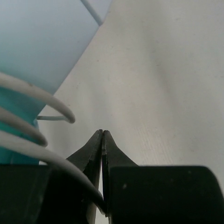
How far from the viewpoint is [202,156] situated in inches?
9.74

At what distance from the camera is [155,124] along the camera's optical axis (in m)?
0.266

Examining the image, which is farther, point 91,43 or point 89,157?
point 91,43

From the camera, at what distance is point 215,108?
0.841ft

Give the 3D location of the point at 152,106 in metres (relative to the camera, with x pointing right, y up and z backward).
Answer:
(0.060, 0.008, -0.272)

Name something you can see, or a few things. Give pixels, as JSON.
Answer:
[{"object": "cable", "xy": [31, 90]}]

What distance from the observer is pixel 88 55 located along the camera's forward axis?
30.5 centimetres

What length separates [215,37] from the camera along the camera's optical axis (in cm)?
27.6

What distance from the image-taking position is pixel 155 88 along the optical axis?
0.906ft

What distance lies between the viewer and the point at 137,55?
0.954ft

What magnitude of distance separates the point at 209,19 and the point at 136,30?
0.113 m

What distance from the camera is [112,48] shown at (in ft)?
0.986

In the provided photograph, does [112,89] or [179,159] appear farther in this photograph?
[112,89]

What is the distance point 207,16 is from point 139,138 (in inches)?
8.54

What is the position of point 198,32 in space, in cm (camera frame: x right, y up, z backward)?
(13.2, 12.2, -28.2)

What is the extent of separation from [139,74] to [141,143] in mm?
105

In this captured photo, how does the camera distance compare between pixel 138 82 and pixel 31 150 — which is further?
pixel 138 82
